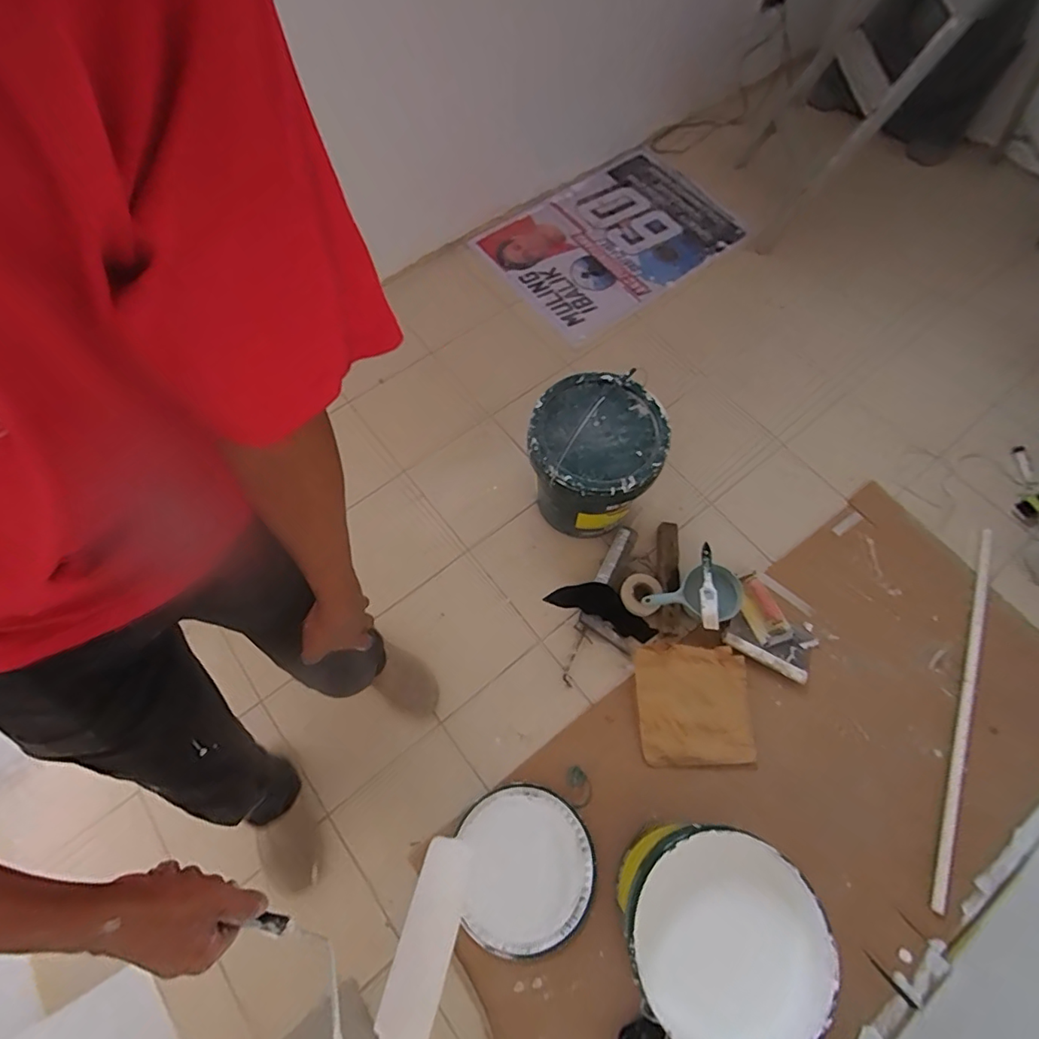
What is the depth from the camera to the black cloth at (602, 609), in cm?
134.6
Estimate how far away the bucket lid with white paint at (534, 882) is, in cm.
113.7
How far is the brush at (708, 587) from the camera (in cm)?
128.3
